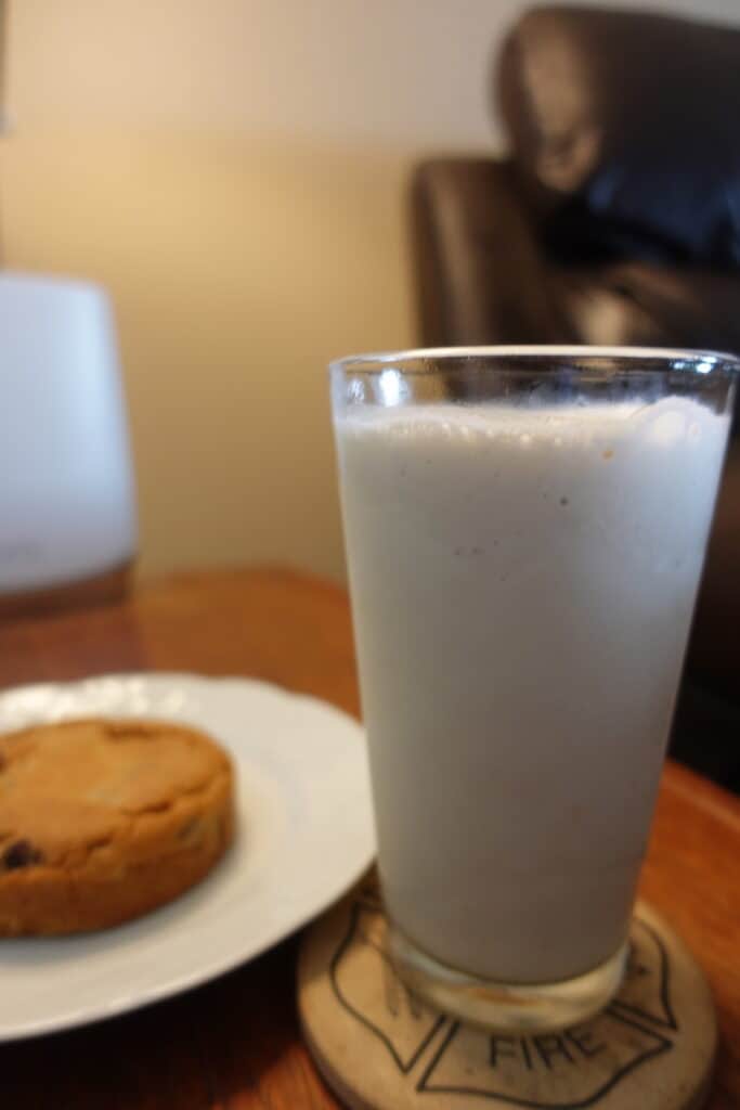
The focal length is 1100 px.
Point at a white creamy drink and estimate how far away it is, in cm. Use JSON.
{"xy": [522, 659], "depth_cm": 24.0}
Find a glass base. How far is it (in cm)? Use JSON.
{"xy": [506, 996], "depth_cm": 26.4}
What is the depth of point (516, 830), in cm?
25.5
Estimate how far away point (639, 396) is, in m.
0.23
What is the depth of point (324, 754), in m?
0.36
